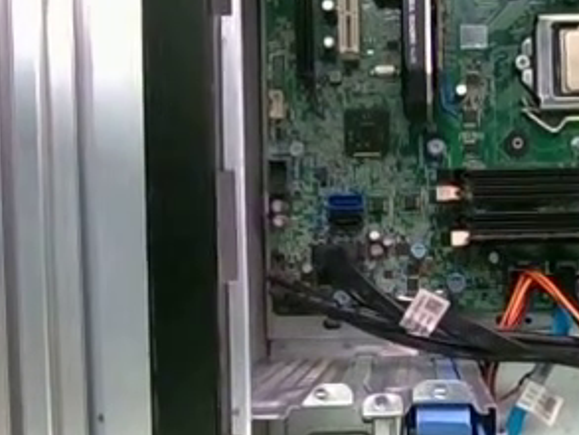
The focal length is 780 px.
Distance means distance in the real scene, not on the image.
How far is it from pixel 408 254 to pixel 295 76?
0.100m

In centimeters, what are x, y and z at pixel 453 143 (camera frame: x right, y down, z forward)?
(7.8, -3.5, 36.8)

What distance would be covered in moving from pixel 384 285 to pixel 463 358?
0.070m

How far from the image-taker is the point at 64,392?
40.9 centimetres

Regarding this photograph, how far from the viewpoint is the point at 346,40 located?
0.366m

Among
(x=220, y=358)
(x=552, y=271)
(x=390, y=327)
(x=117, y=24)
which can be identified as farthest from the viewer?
(x=117, y=24)

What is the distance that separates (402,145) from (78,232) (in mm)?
169

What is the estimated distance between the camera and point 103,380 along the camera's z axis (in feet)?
1.332

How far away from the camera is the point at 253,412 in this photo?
237 millimetres

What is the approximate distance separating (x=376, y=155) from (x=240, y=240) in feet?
0.520

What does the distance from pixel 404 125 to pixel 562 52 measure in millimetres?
82

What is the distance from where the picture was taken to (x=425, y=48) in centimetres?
30.4

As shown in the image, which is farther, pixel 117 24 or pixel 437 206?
pixel 117 24

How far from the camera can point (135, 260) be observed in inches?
15.99

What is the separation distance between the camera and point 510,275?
1.166 ft

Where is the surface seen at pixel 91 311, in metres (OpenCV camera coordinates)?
(-0.098, 0.048, 0.409)

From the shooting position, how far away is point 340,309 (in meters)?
0.321

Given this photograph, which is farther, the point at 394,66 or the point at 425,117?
the point at 394,66

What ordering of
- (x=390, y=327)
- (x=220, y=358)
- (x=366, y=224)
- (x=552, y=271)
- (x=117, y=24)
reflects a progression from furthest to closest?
(x=117, y=24) > (x=366, y=224) > (x=552, y=271) > (x=390, y=327) > (x=220, y=358)

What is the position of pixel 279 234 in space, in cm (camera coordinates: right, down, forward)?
(-0.4, 0.8, 37.7)

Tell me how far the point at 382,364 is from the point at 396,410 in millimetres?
92

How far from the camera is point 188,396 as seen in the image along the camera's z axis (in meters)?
0.221

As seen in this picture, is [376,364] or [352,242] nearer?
[376,364]
